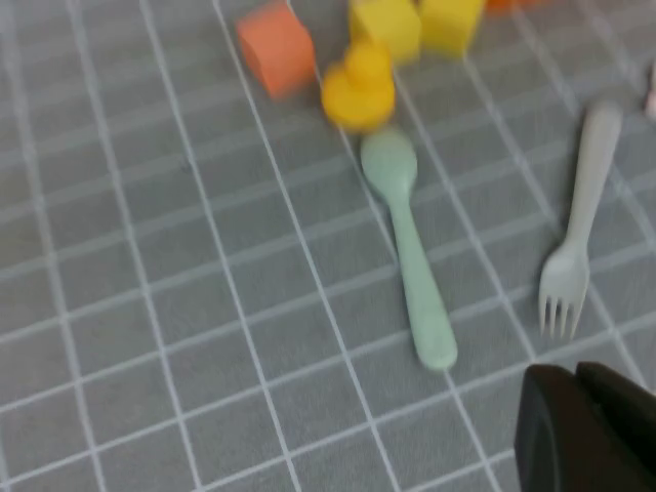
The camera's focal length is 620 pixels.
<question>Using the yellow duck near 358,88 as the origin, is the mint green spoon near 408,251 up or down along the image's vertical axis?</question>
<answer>Down.</answer>
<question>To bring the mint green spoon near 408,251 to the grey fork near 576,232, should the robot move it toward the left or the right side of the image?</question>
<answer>Right.</answer>
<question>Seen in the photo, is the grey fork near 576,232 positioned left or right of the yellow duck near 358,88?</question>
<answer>Right.</answer>
